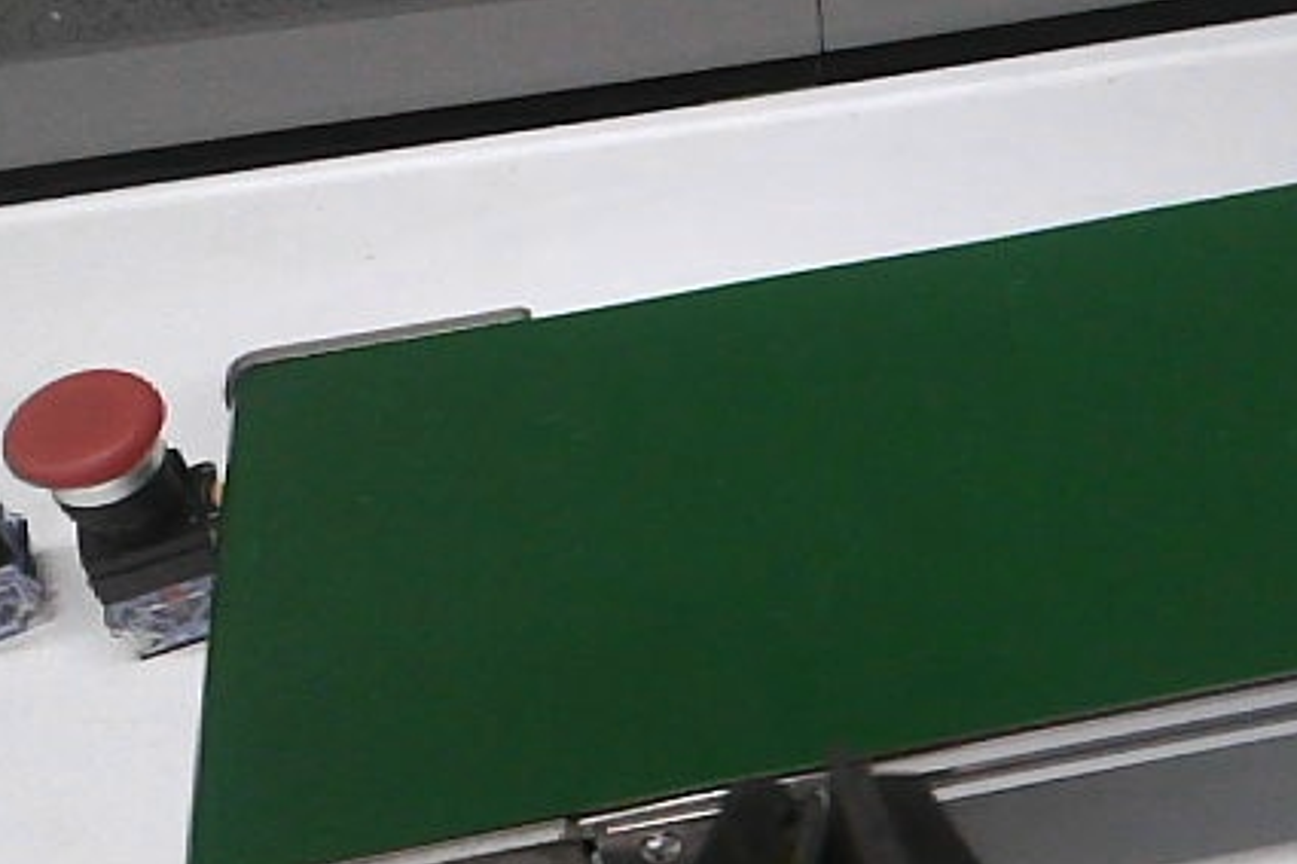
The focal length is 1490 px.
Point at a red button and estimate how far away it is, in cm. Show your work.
Location: (86, 432)
Endpoints: (7, 428), (160, 428)
Size in pixels = 160 - 7 = 153 px
Real size ~ 3.8 cm
Distance from the camera = focal length * real size / size in pixels = 1490 * 3.8 / 153 = 37.0 cm
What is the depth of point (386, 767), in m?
0.31
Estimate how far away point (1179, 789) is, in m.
0.37
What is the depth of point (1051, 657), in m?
0.31
